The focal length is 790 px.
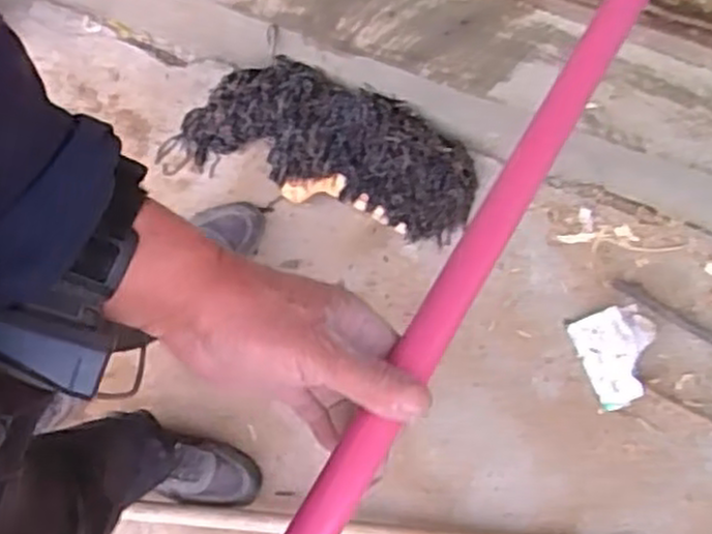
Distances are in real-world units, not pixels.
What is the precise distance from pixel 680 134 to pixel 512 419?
19.47 inches

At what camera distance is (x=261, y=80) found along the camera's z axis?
119.1 centimetres

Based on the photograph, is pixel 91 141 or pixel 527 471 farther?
pixel 527 471

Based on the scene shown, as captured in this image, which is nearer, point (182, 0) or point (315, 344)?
point (315, 344)

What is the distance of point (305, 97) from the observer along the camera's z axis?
119.8 cm

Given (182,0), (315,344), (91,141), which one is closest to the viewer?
(91,141)

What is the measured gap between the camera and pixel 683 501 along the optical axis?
4.086 feet

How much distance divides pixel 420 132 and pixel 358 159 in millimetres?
105

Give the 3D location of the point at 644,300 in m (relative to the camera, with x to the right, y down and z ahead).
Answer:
(0.456, 0.053, 1.258)

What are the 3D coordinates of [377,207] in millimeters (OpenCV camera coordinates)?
(33, -94, 1245)

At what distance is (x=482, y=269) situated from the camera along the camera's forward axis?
448 mm

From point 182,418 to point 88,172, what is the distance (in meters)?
0.980

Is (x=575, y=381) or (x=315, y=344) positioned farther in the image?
(x=575, y=381)

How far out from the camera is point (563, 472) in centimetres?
124.3

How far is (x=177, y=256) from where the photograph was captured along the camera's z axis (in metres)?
0.362

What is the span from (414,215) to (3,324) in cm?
93.2

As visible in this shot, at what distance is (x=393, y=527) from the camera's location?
46.99 inches

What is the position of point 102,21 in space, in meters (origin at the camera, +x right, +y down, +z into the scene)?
(-0.424, -0.411, 1.311)

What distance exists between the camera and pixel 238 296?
37.3cm

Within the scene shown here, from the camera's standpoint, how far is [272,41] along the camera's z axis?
1.185m

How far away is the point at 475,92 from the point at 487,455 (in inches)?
21.86

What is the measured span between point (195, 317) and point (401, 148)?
884mm

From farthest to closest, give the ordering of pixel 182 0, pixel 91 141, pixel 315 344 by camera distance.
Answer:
1. pixel 182 0
2. pixel 315 344
3. pixel 91 141
